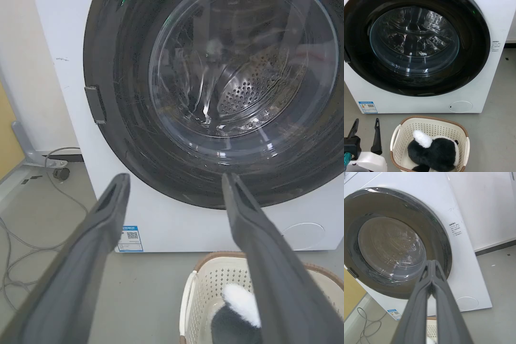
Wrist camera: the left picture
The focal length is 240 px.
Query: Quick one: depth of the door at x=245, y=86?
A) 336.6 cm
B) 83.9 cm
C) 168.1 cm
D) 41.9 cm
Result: D)
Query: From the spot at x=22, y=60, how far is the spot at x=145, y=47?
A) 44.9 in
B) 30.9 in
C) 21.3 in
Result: B)
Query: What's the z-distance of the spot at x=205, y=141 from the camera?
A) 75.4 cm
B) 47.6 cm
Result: B)
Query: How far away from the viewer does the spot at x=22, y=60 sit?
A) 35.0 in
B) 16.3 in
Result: A)
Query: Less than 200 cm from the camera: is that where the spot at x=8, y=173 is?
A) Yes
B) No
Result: A)
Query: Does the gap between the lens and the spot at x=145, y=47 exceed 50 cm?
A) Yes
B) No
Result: B)
